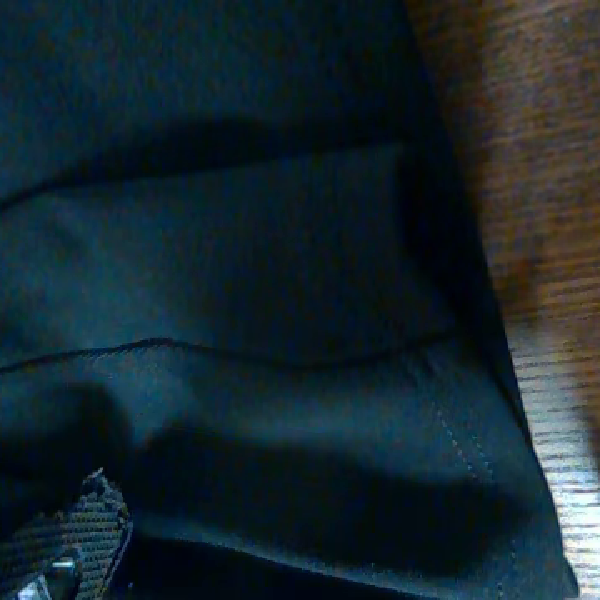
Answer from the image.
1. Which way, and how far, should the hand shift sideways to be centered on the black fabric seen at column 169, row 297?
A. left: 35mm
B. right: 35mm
A
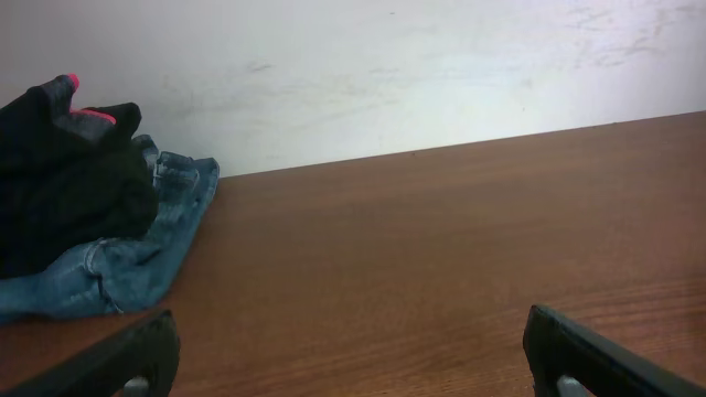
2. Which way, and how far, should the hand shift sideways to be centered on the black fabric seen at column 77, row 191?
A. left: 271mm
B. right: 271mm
A
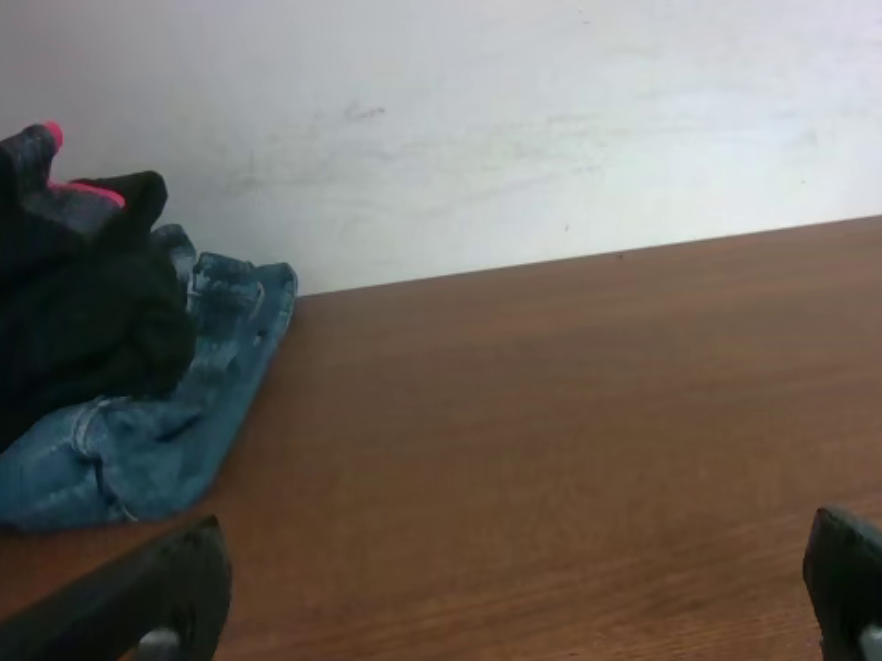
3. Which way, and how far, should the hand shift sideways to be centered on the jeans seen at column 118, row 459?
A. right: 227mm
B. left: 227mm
B
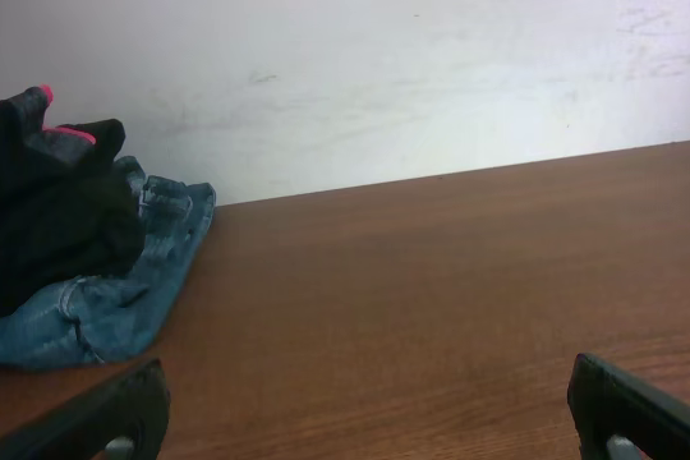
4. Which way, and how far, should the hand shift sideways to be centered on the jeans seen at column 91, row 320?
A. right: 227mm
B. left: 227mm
B
